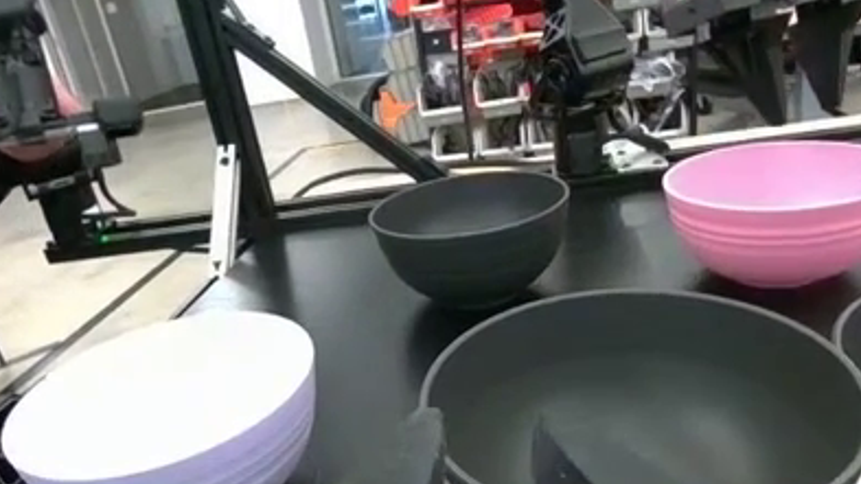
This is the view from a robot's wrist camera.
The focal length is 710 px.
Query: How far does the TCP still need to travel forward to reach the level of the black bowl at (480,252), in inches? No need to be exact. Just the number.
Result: 14
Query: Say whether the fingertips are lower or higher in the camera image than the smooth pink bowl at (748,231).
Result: lower
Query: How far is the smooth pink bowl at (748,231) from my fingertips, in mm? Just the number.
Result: 395
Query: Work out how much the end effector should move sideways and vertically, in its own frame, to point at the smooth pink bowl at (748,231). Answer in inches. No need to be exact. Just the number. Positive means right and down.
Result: [8, 2]
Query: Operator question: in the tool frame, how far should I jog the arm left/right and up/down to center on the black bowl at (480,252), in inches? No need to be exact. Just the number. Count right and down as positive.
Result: [1, 3]
